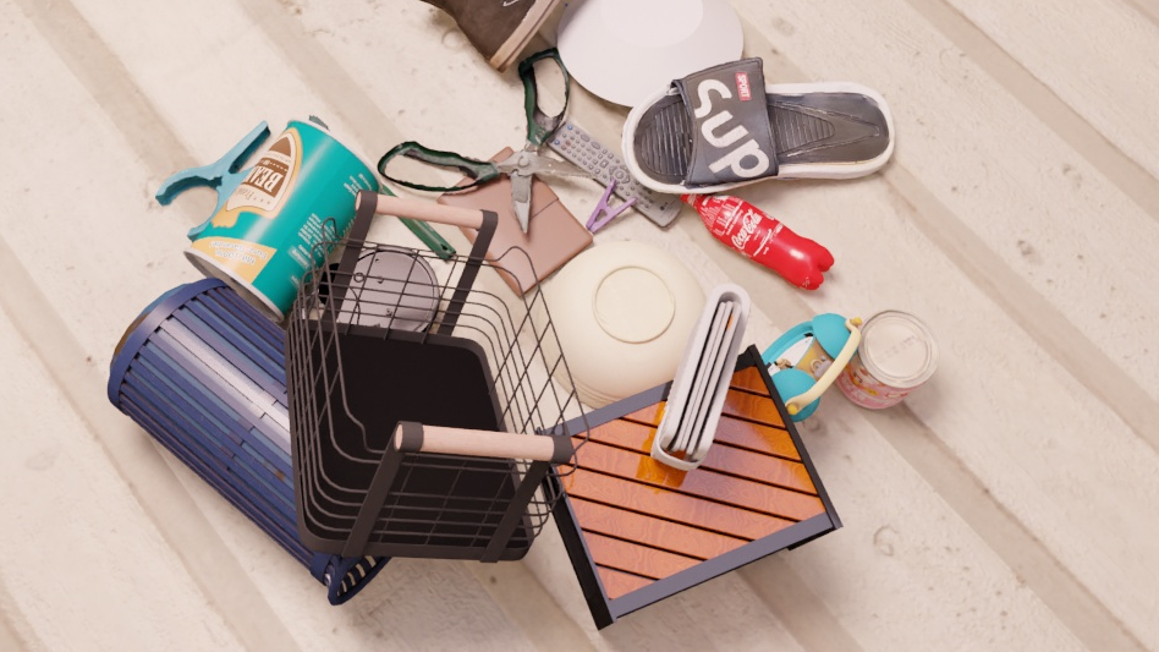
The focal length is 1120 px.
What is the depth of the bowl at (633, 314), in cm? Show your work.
Edge pixels: (558, 344), (705, 292)
True size across the view ≈ 12.9 cm
Apparent size = √((705 − 558)² + (344 − 292)²) = 156 px
Distance from the camera = focal length × true size ÷ apparent size = 1120 × 12.9 ÷ 156 = 92.6 cm
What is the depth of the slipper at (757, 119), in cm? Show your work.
Edge pixels: (622, 138), (889, 109)
True size across the view ≈ 23.5 cm
Apparent size = √((889 − 622)² + (138 − 109)²) = 269 px
Distance from the camera = focal length × true size ÷ apparent size = 1120 × 23.5 ÷ 269 = 97.8 cm
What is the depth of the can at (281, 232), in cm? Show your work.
Edge pixels: (337, 139), (229, 286)
True size across the view ≈ 15.4 cm
Apparent size = √((337 − 229)² + (286 − 139)²) = 182 px
Distance from the camera = focal length × true size ÷ apparent size = 1120 × 15.4 ÷ 182 = 94.8 cm
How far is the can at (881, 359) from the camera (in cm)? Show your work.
Edge pixels: (910, 313), (867, 409)
True size across the view ≈ 8.6 cm
Apparent size = √((910 − 867)² + (409 − 313)²) = 105 px
Distance from the camera = focal length × true size ÷ apparent size = 1120 × 8.6 ÷ 105 = 91.7 cm
